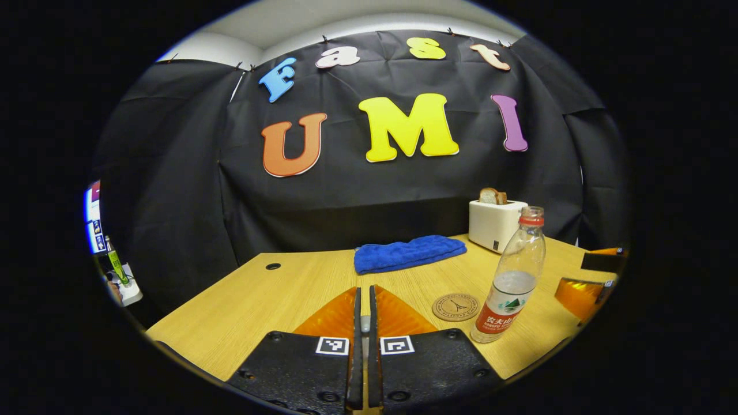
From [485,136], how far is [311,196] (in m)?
0.722

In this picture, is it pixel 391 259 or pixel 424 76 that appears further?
pixel 424 76

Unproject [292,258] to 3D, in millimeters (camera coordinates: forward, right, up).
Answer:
(609, -268, -198)

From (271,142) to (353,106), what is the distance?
0.389 meters

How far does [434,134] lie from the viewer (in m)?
0.590

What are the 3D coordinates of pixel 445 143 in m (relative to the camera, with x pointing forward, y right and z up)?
(0.587, 0.291, 0.276)

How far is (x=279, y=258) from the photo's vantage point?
60.9 cm

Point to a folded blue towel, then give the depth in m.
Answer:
[409, 253], 0.506 m

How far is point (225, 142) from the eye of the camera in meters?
0.664

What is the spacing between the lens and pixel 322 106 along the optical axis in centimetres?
66.4

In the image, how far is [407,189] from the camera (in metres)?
0.616

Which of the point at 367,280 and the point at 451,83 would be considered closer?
the point at 367,280

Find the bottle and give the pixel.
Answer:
(510,282)

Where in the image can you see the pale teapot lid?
(362, 324)

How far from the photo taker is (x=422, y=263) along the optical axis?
479 millimetres

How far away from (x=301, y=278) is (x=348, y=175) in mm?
416

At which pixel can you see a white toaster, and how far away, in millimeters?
[496,222], 422 millimeters

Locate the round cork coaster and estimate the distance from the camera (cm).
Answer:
[455,306], 26.5 cm

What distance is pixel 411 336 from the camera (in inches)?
2.64

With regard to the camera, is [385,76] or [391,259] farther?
[385,76]

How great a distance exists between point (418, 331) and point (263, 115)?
1007mm

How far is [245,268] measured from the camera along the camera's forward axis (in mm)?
508
